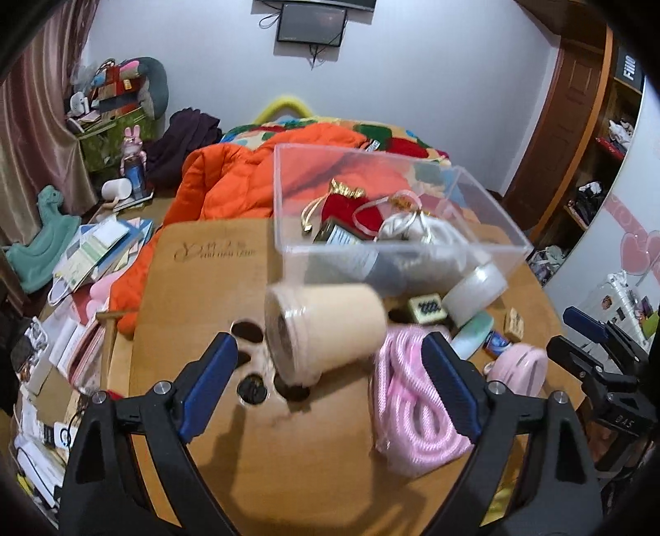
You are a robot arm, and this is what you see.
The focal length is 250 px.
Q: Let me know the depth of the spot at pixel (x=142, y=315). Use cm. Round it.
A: Roughly 17 centimetres.
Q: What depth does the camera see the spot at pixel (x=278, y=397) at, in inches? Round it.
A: Roughly 6 inches.
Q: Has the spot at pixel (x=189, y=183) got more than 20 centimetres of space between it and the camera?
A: Yes.
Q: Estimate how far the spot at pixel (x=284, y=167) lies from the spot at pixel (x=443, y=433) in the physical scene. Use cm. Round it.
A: Roughly 29 centimetres.
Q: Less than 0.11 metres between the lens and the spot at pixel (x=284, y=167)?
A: No.
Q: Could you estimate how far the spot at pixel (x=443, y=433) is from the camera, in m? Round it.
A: Roughly 0.13 metres.
